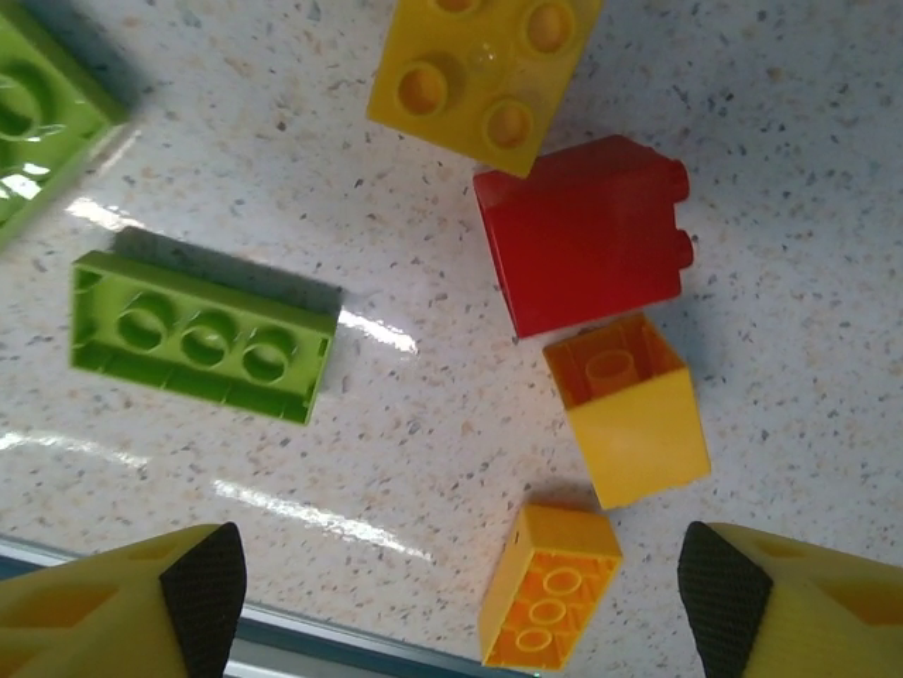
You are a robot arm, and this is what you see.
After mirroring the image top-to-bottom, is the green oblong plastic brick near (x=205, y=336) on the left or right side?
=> Left.
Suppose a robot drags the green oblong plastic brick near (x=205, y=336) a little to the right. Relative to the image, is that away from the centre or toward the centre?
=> Toward the centre.
